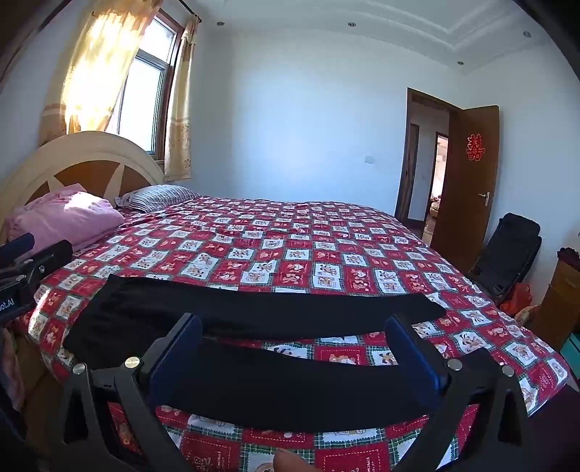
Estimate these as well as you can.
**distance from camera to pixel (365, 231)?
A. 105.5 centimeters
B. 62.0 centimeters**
A

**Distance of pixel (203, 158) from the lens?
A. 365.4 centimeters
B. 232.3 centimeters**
B

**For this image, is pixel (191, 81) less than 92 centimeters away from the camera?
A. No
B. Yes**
A

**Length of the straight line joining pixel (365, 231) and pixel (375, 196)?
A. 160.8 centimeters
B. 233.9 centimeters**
A

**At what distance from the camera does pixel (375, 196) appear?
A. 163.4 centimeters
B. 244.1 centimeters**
B

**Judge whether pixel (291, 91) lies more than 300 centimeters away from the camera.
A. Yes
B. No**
B

